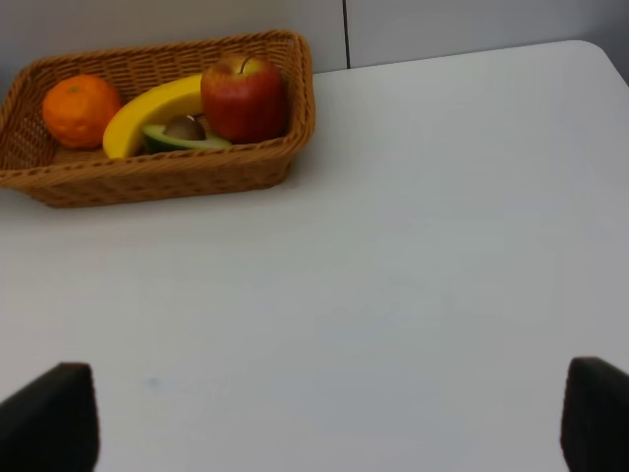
Q1. how far forward along the approach axis is the tan basket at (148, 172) relative to the finger tips
I need it in cm. Roughly is fine. Answer in JSON.
A1. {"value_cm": 37}

Q2. Is the tan basket to the gripper's left or to its right? Answer in JSON.
A2. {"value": "left"}

